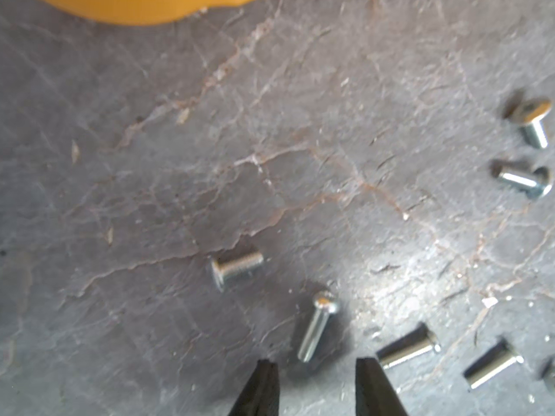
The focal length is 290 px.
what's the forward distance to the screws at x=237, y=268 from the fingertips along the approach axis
Around 1.4 centimetres to go.

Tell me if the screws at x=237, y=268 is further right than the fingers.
No

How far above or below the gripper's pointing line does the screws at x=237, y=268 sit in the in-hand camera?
3.1 centimetres up relative to the gripper axis.

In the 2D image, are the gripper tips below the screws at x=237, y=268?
Yes.

